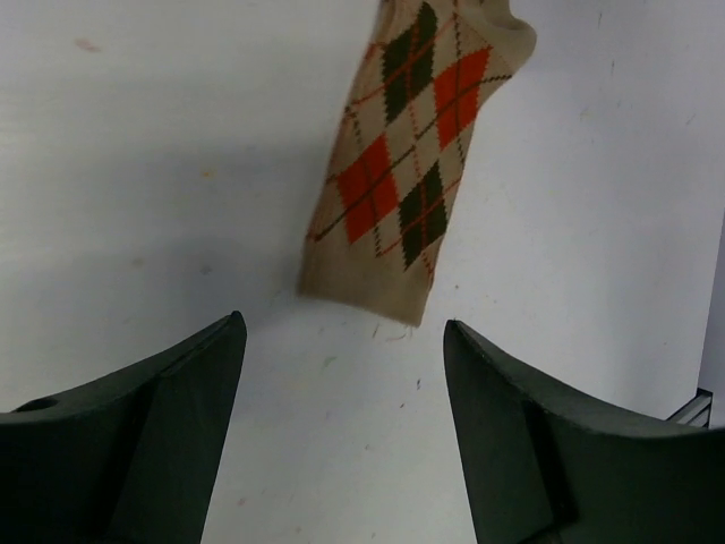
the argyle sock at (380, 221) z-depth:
219 mm
